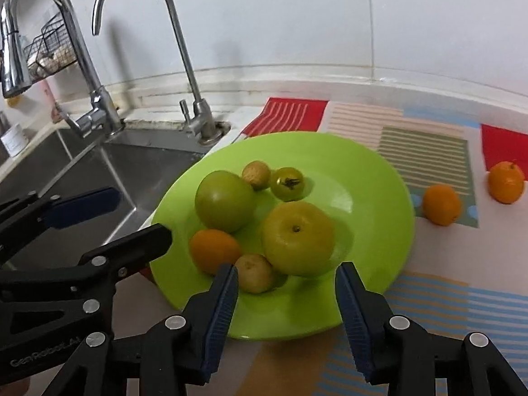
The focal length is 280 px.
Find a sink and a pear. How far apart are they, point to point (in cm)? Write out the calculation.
Sink: at (70, 163), depth ≈ 45.0 cm
Pear: at (298, 238), depth ≈ 16.5 cm
Difference across the image ≈ 46.5 cm
Depth difference = 45.0 − 16.5 = 28.5 cm
Straight-line distance = √(difference across the image² + depth difference²) = √(46.5² + 28.5²) = 54.5 cm
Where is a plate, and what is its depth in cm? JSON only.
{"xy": [373, 182], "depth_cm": 23.6}
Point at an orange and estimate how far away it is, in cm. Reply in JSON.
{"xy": [215, 251], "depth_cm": 18.8}
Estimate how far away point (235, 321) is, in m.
0.161
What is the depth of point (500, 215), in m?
0.203
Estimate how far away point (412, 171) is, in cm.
26.1
